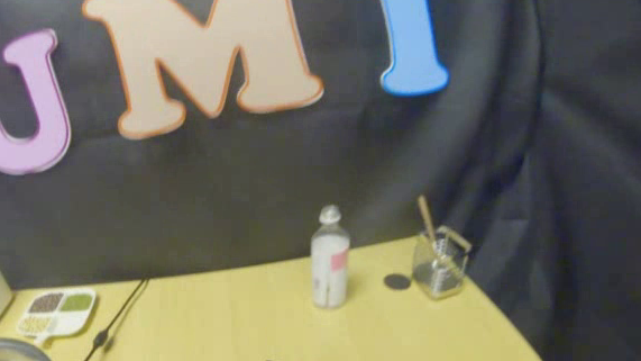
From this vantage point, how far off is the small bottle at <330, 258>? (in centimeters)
55.1
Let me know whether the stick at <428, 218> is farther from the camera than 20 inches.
Yes
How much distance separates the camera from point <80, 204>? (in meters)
0.560
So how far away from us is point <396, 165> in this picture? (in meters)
0.728
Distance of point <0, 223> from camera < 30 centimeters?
No
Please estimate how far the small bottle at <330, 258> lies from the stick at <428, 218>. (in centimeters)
23.5
